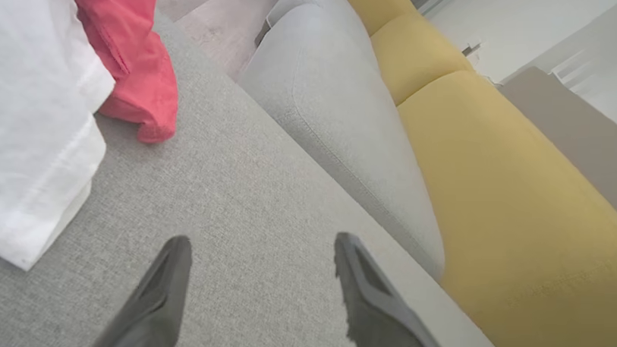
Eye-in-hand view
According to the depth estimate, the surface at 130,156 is 21cm from the camera.
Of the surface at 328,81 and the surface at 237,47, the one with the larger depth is the surface at 237,47.
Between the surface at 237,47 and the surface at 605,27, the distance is 161cm.
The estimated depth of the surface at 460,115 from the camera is 139cm.
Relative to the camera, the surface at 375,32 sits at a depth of 280cm.
